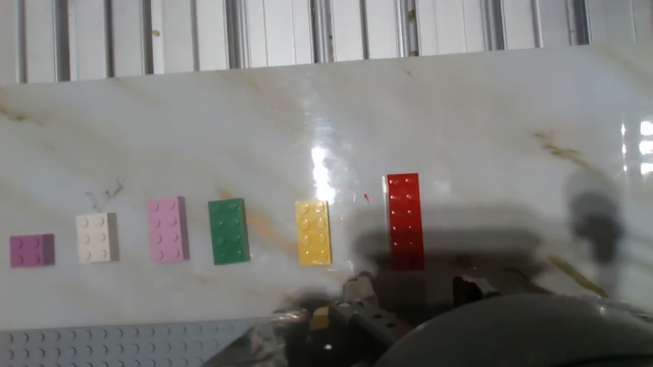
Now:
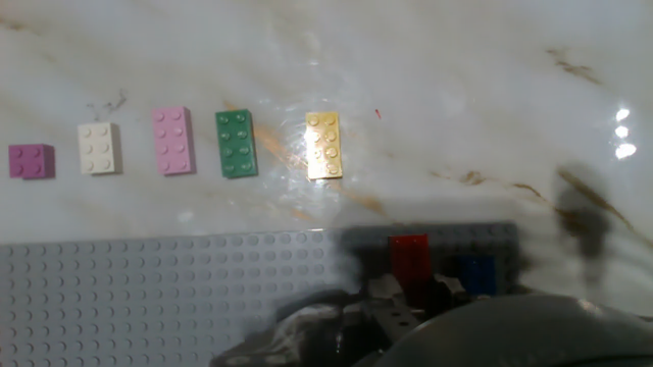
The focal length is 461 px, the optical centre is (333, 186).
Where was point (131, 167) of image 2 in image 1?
[127, 255]
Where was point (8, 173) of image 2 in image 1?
[9, 264]
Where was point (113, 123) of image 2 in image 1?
[110, 213]
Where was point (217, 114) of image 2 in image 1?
[210, 203]
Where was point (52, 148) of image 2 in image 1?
[52, 236]
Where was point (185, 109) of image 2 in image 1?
[179, 198]
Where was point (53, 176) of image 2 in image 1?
[52, 264]
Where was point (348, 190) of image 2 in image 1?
[337, 274]
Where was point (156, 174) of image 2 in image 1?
[150, 262]
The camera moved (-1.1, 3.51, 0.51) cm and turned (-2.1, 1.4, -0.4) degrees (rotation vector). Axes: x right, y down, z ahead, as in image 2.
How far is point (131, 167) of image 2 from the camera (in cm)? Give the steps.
In image 1: (127, 255)
Lens distortion: small
With the camera's turn undone = (127, 255) rotated by (2.1, -1.4, 0.4) degrees = (114, 237)
Shift in y = 237 - 167 = 70 px
Pixels from centre = 237 - 186 = 51 px
Depth = (focal length * move down - pixels from centre * move ahead) / shift = (461 * 3.51 - 51 * 0.51) / 70 = (1618.11 - 26.01) / 70 = 1592.1 / 70 = 22.7 cm
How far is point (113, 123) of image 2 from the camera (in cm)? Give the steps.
In image 1: (110, 213)
Lens distortion: small
With the camera's turn undone = (110, 213) rotated by (2.1, -1.4, 0.4) degrees = (96, 195)
Shift in y = 195 - 123 = 72 px
Pixels from centre = 195 - 186 = 9 px
Depth = (focal length * move down - pixels from centre * move ahead) / shift = (461 * 3.51 - 9 * 0.51) / 72 = (1618.11 - 4.59) / 72 = 1613.52 / 72 = 22.4 cm
